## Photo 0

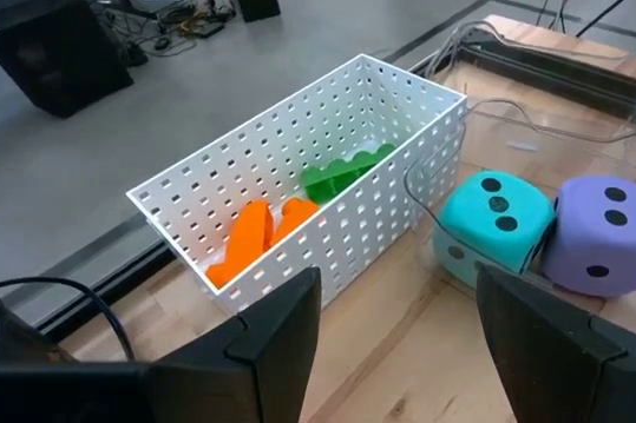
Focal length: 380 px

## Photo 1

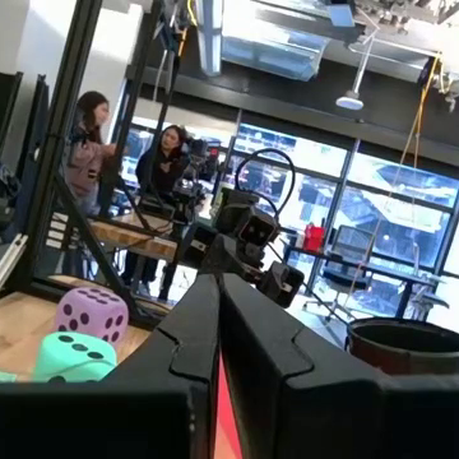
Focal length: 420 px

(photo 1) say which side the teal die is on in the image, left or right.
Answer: left
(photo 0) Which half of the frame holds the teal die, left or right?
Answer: right
